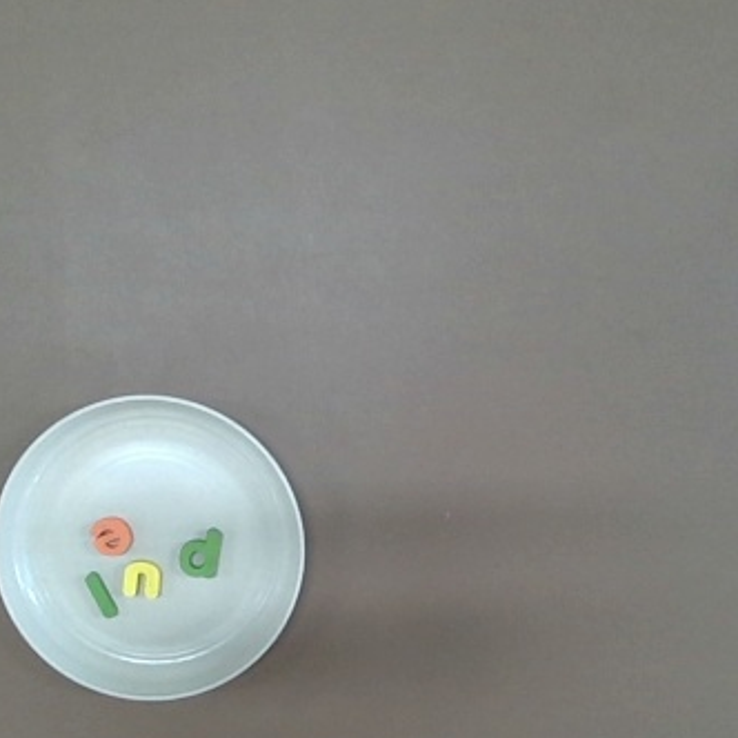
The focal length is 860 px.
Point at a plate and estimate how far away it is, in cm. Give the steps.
Location: (147, 532)
Edge pixels: (148, 396), (148, 699)
Size in the image = 699 - 396 = 303 px
Actual size ≈ 19.6 cm
Depth = focal length × actual size / size in the image = 860 × 19.6 / 303 = 55.6 cm
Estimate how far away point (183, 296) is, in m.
0.549
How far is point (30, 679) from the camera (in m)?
0.584
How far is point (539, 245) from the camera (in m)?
0.546
